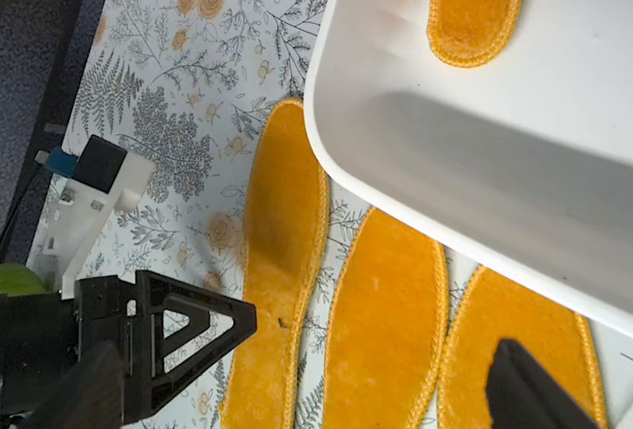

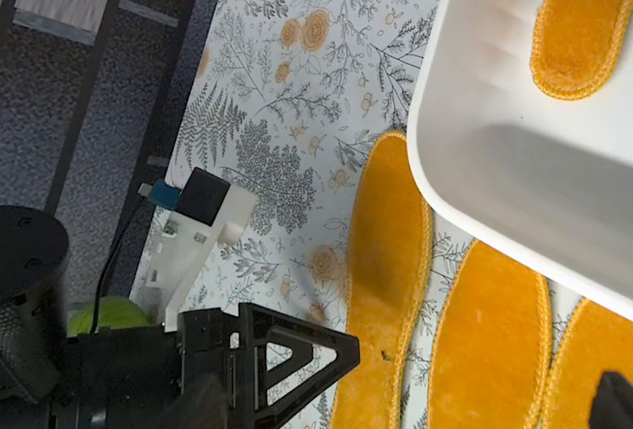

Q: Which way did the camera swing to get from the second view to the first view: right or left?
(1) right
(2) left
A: (1) right
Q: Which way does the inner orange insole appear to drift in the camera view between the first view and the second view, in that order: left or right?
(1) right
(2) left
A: (1) right
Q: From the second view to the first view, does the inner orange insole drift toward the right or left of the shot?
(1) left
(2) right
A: (1) left
